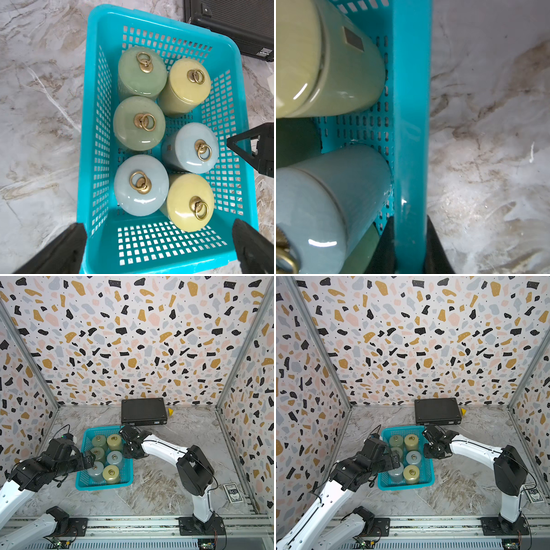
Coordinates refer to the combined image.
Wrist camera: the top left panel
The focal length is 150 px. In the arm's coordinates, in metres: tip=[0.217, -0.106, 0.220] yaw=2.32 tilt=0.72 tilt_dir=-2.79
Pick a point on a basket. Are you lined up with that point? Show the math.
Basket: at (85, 118)
Spot straight below the gripper: (132, 200)
Gap right in the picture ≈ -0.062 m
Gap up in the picture ≈ 0.093 m
Picture right, in the arm's axes = (cos(yaw), sin(yaw)) = (cos(2.32), sin(2.32)) = (-0.681, 0.732)
Picture up, in the arm's axes = (-sin(yaw), cos(yaw)) = (-0.732, -0.681)
Move = gap right × picture right + gap up × picture up = -0.062 × (-0.681, 0.732) + 0.093 × (-0.732, -0.681) = (-0.026, -0.109) m
Goal = tip + move = (0.217, -0.106) + (-0.026, -0.109) = (0.191, -0.215) m
Distance to move = √((-0.026)² + (-0.109)²) = 0.112 m
Lined up (within 0.02 m)? 0.112 ≥ 0.02, so no
